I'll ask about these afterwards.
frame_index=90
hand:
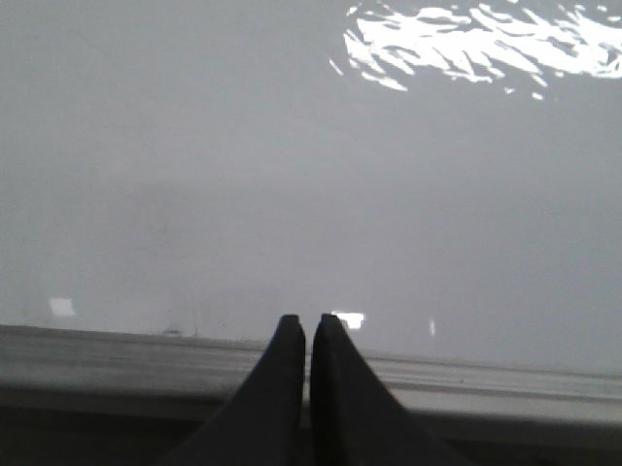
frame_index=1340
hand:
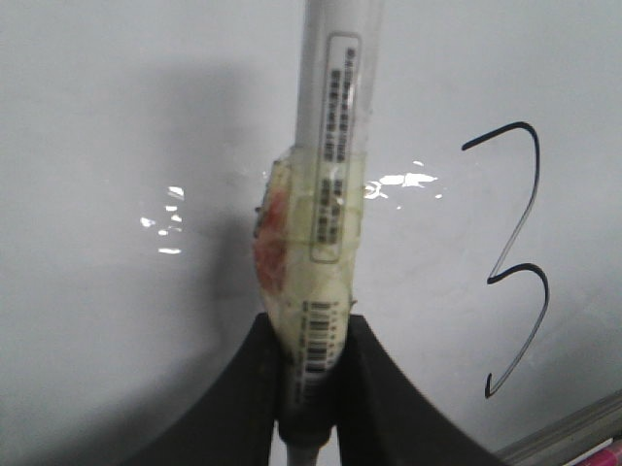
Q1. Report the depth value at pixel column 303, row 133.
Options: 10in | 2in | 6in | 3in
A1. 3in

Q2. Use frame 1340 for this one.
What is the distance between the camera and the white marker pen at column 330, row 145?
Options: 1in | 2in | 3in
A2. 3in

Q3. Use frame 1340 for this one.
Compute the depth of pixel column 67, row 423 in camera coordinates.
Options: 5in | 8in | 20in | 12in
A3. 5in

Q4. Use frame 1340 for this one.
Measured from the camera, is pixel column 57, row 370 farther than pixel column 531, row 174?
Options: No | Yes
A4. No

